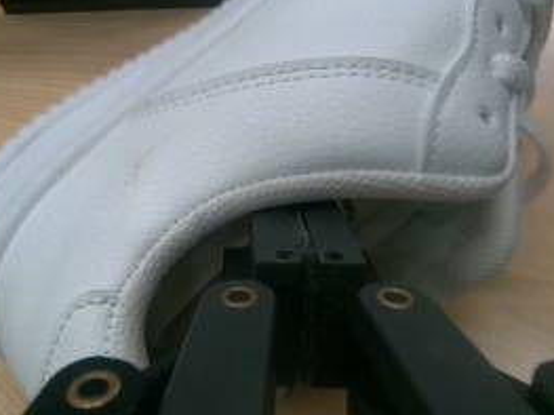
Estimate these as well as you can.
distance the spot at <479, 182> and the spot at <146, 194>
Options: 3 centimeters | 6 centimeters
6 centimeters
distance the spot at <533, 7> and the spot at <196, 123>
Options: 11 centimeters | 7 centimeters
11 centimeters
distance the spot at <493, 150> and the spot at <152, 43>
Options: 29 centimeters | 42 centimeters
29 centimeters
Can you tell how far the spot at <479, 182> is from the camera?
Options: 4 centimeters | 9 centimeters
9 centimeters
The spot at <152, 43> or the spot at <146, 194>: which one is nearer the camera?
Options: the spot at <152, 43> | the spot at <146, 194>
the spot at <146, 194>
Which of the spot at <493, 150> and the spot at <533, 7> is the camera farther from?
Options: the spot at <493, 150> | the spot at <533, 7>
the spot at <533, 7>
